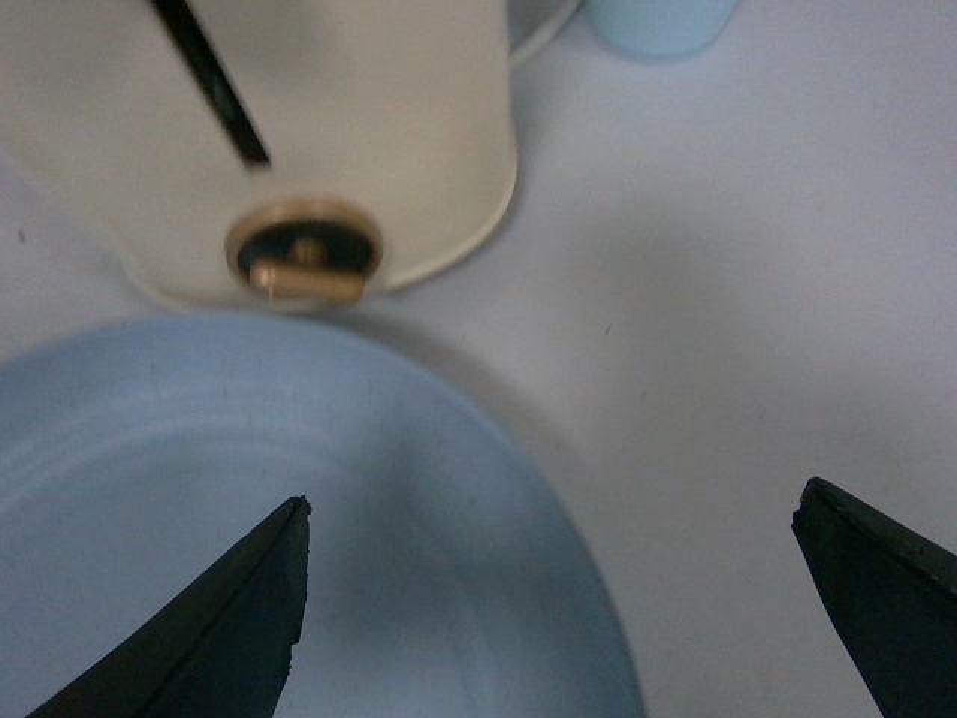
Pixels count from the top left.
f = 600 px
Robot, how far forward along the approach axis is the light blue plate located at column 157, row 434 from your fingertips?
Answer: 6.5 cm
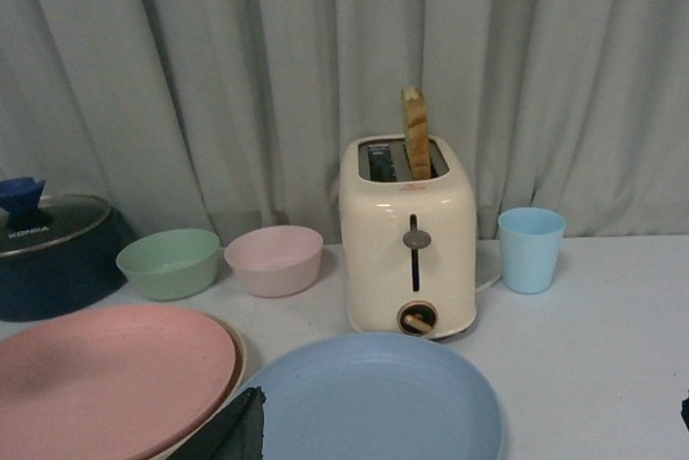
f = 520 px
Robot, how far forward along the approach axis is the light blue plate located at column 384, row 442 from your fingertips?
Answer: 22.0 cm
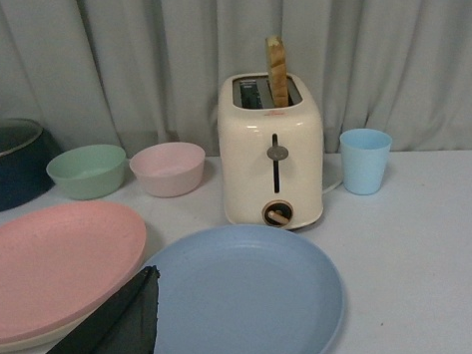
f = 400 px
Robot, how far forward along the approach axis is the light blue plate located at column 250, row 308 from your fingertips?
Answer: 22.2 cm
